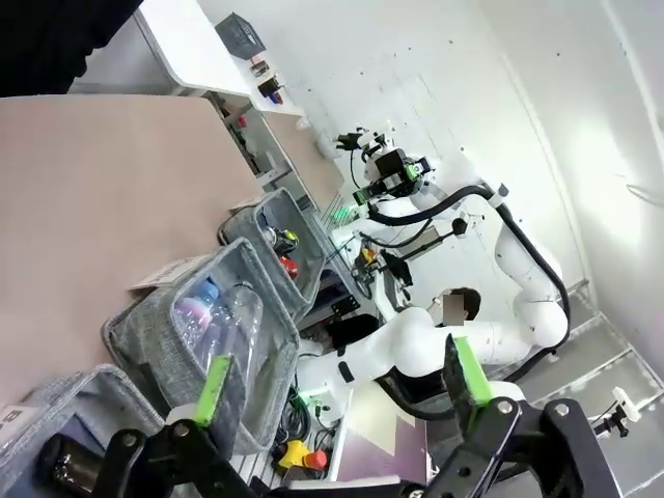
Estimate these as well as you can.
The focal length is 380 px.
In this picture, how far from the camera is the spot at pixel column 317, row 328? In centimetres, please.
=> 262.4cm
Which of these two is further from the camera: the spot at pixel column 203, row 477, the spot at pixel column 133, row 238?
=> The spot at pixel column 133, row 238
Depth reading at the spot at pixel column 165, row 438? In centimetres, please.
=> 9.0cm
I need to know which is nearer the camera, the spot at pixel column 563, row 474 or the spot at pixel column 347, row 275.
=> The spot at pixel column 563, row 474
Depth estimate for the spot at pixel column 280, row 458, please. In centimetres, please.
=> 73.8cm
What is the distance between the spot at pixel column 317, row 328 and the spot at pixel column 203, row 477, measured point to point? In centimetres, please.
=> 259.1cm
